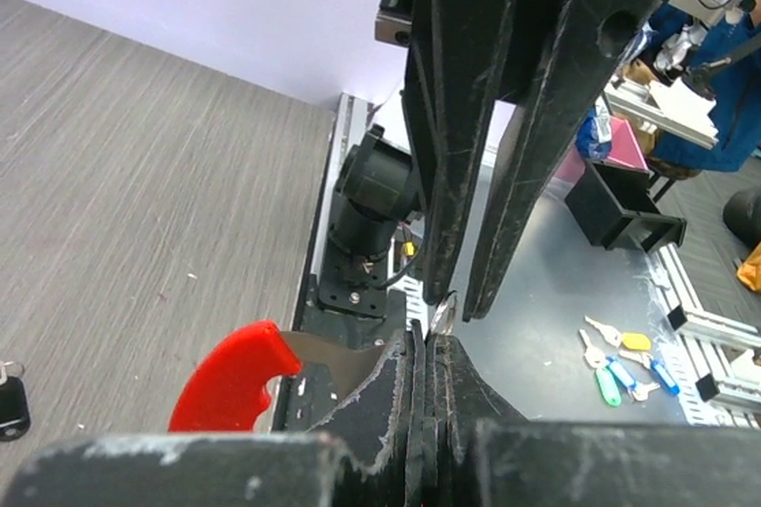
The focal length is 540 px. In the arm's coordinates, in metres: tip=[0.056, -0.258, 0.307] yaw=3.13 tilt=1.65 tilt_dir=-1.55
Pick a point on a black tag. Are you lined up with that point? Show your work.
Black tag: pixel (14, 397)
Spot straight below the gripper: below the picture
Gap right in the picture ≈ -0.183 m
Gap up in the picture ≈ 0.105 m
Picture right, in the arm's axes = (cos(yaw), sin(yaw)) = (cos(3.13), sin(3.13)) = (-1.000, 0.012)
Picture up, in the arm's axes = (-sin(yaw), cos(yaw)) = (-0.012, -1.000)
Move = gap right × picture right + gap up × picture up = -0.183 × (-1.000, 0.012) + 0.105 × (-0.012, -1.000) = (0.182, -0.107) m
Target = tip + move = (0.056, -0.258) + (0.182, -0.107) = (0.238, -0.365) m
Length of the move = √(0.182² + (-0.107)²) = 0.211 m
Lined up (within 0.02 m)? 0.211 ≥ 0.02, so no
